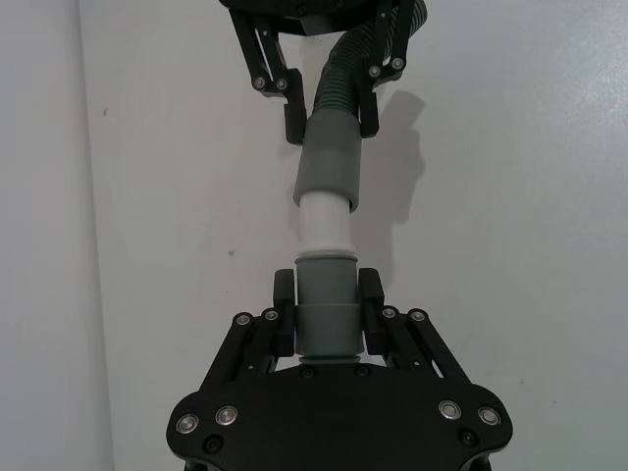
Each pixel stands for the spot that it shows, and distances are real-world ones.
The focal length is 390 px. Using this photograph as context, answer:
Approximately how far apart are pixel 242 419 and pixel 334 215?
8.2 cm

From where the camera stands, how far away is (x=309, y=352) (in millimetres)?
140

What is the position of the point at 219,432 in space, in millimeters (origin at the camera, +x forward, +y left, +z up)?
(94, 23, -48)

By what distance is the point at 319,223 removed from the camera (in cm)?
15.1

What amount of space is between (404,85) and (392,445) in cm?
21.3

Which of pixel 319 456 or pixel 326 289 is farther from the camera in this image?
pixel 326 289

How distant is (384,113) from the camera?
241 millimetres

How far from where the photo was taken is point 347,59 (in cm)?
17.1

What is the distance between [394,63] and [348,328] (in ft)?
0.369

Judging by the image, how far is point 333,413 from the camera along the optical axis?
0.316 feet

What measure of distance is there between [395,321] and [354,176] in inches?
2.37

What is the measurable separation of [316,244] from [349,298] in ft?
0.079

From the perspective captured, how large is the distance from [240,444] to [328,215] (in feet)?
0.286

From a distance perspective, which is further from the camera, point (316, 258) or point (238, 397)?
point (316, 258)

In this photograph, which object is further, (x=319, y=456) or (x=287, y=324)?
(x=287, y=324)

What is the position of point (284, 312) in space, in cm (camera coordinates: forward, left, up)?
(14.4, 1.1, -2.8)

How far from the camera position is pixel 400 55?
165 mm

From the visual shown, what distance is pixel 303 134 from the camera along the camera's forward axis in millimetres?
171

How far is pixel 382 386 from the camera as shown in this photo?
104 millimetres

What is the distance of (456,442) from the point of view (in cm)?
8.8

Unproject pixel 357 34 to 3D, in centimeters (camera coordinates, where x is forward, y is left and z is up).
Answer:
(17.1, -2.0, 9.0)
